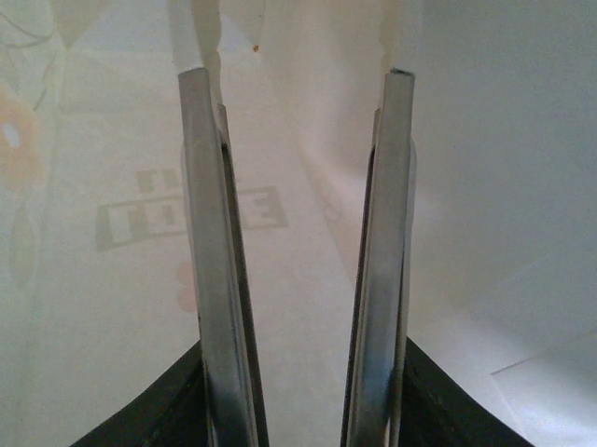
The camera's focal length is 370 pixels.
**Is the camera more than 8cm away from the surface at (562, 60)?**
Yes

